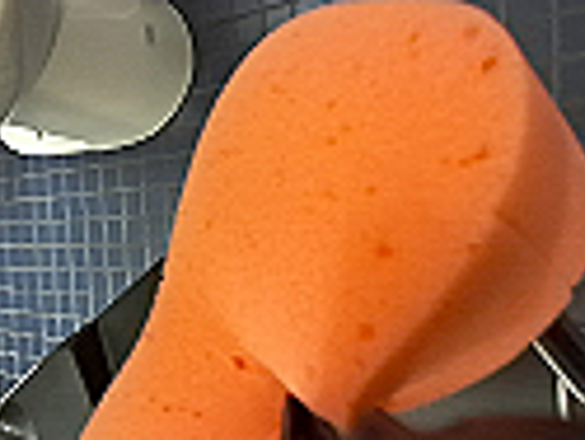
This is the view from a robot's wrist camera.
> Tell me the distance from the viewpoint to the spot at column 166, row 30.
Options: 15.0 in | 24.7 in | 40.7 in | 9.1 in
24.7 in
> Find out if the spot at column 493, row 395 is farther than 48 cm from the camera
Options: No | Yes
No
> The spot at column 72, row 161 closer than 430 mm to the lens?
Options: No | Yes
No
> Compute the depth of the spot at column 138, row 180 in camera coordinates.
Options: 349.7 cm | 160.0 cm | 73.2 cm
73.2 cm
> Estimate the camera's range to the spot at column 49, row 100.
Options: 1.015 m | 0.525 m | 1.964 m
0.525 m
